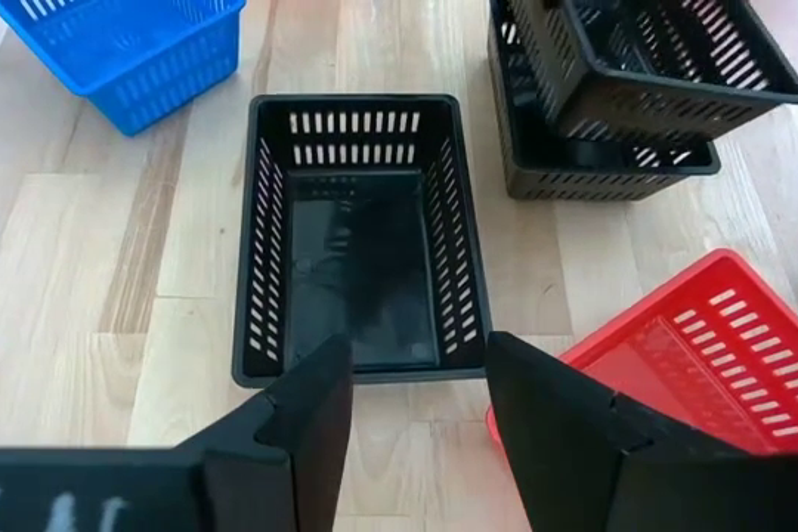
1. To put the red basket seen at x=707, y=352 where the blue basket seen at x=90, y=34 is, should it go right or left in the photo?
Left
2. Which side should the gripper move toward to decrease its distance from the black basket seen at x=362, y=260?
Left
